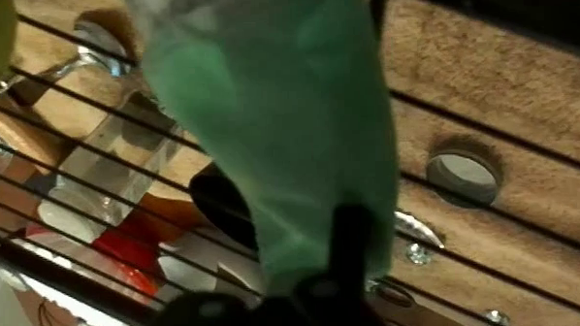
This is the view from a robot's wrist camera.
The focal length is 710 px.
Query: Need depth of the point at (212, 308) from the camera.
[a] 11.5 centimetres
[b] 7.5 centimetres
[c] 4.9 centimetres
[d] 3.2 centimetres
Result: a
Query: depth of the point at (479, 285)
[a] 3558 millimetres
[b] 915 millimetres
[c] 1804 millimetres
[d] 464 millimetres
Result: d
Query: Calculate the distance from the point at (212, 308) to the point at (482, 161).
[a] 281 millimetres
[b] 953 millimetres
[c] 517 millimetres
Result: a
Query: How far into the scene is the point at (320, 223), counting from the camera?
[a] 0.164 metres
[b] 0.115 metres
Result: a
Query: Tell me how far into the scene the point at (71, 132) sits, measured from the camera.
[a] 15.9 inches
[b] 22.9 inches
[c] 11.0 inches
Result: b
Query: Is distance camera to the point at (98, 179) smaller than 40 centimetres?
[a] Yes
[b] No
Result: b
